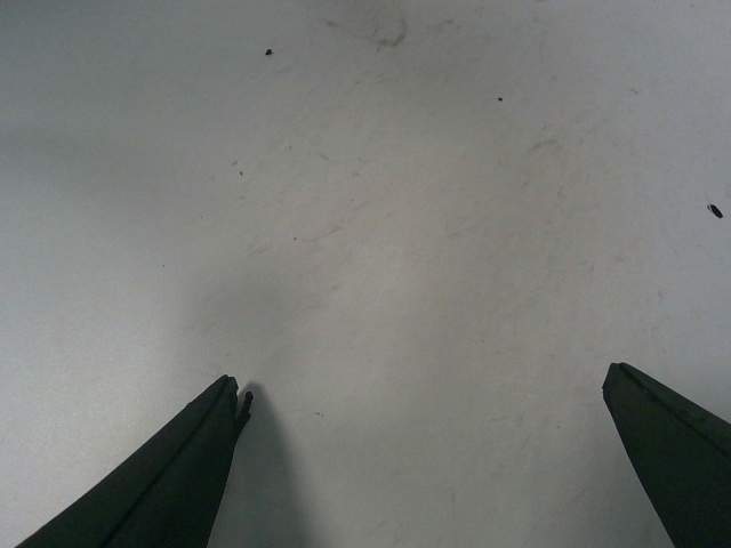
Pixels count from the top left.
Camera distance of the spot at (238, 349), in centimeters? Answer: 10.5
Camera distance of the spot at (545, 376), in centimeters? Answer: 10.6
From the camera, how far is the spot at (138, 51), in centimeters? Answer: 14.1
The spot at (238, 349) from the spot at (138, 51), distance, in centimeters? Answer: 10.3
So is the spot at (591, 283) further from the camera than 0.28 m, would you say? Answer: no
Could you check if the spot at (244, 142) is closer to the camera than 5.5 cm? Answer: no
